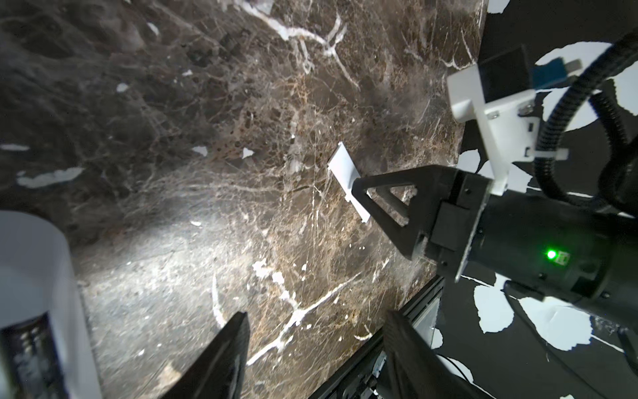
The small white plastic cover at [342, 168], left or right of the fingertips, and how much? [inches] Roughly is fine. It comes to 1 in to the right.
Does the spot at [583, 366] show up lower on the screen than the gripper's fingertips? Yes.
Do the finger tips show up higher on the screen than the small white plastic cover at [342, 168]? No.
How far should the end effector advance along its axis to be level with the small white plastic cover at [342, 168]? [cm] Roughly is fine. Around 14 cm forward.
